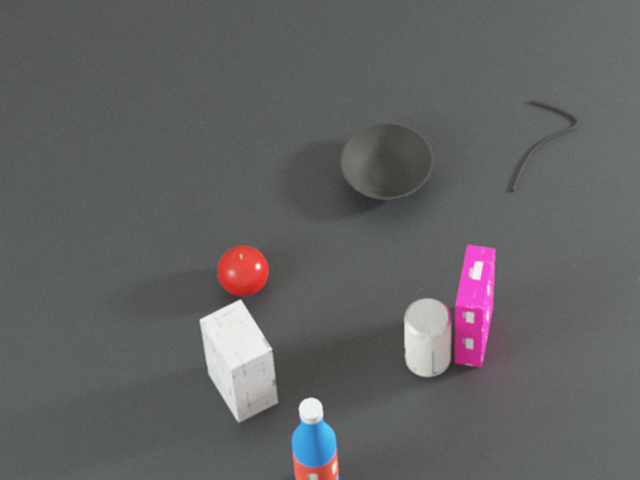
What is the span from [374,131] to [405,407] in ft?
1.534

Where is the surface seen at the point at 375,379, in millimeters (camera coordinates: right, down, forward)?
(81, 204, 3506)

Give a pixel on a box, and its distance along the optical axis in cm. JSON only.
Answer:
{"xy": [474, 305], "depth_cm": 337.4}

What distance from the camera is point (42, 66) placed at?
3.833 metres

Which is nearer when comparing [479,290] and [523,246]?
[479,290]

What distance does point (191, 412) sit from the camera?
348.9cm

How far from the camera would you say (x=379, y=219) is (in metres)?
3.653

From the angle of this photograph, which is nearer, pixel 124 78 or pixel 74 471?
pixel 74 471

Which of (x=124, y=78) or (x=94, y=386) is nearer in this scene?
(x=94, y=386)

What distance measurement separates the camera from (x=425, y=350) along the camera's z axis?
3.435m

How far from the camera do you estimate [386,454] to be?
11.287ft

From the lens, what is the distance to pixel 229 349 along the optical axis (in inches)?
132.30

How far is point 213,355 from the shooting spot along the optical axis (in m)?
3.418

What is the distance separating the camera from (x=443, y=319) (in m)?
3.414

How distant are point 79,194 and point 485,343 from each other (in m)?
0.675

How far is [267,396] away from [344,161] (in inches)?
16.52

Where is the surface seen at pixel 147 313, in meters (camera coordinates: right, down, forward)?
(-0.257, 0.110, 3.581)

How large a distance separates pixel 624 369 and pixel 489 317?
0.211m
